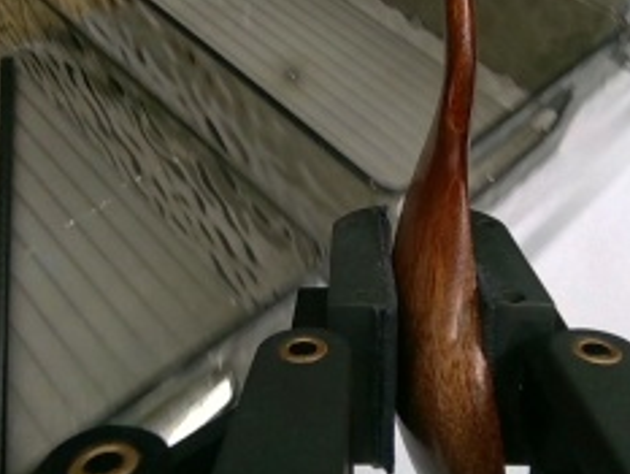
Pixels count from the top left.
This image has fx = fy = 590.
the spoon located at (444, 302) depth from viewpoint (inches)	3.2
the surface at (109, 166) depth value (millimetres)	270
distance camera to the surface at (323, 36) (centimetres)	33.7
